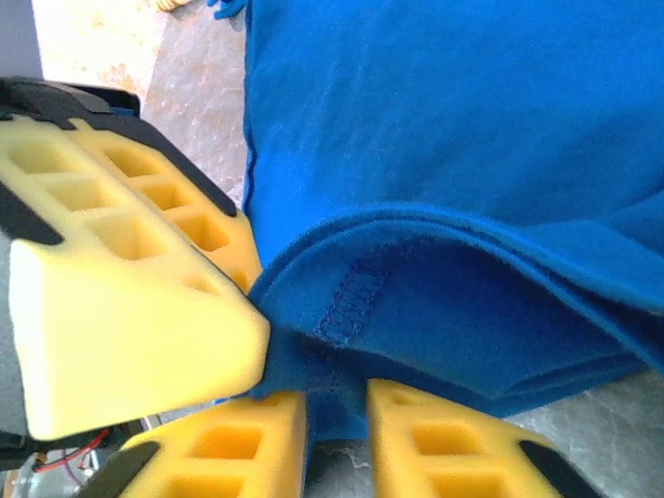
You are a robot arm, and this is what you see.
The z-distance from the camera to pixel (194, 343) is 6.5 centimetres.
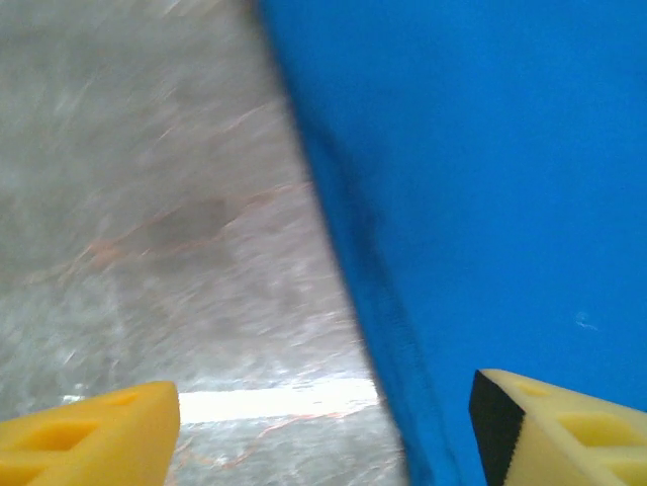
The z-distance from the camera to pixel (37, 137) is 14.4 centimetres.
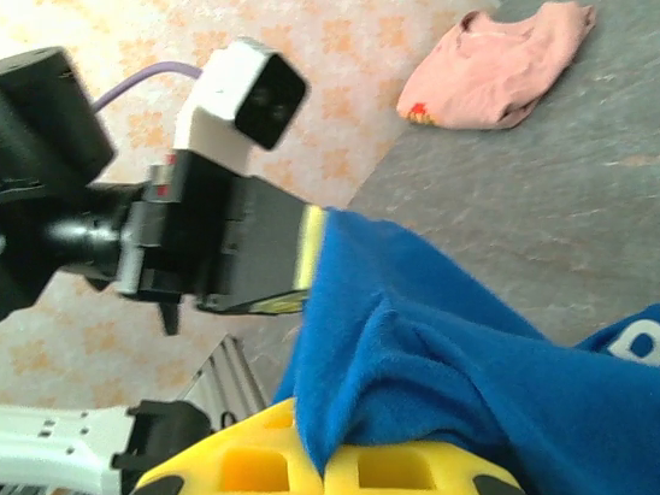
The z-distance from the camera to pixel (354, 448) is 7.1 centimetres.
